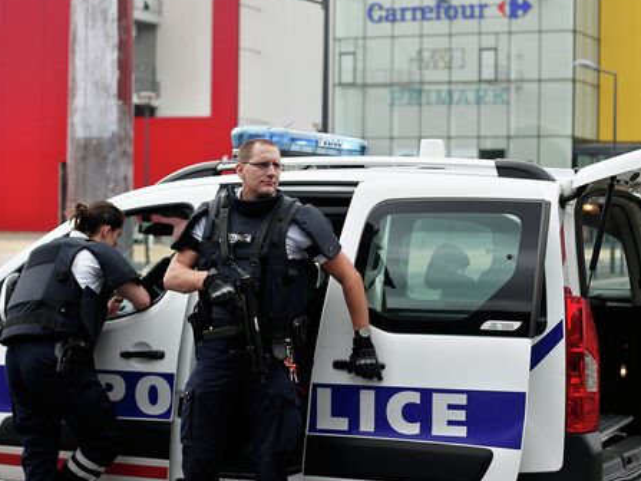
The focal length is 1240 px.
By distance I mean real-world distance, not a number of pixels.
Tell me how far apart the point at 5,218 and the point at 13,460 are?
66.8 meters

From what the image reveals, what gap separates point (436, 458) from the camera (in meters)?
4.99

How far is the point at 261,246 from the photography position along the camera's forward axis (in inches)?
200

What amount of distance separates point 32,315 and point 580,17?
55728mm

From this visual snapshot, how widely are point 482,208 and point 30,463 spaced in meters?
2.38

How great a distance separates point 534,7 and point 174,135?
66.5 feet

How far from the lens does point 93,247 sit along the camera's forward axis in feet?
18.8

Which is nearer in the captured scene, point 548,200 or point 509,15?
point 548,200

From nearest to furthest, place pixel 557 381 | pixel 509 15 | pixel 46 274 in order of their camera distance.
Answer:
pixel 557 381
pixel 46 274
pixel 509 15

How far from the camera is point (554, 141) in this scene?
5815 centimetres

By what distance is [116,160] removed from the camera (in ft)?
39.5

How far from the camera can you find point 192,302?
5657mm

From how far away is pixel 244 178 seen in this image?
5194 millimetres

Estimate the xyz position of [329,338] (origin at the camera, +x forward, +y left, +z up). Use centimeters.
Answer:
(525, -4, -41)

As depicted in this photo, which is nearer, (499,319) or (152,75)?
(499,319)

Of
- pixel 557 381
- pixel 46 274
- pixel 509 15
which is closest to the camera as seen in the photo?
pixel 557 381

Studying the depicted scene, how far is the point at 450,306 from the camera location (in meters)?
5.08

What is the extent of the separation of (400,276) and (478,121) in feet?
178

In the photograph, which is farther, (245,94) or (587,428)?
(245,94)

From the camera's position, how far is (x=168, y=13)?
217 feet

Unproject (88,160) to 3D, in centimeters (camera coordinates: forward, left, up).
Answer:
(1198, 221, 76)

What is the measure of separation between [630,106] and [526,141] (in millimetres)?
7085

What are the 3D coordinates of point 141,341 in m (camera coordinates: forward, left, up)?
(5.75, 0.82, -0.46)
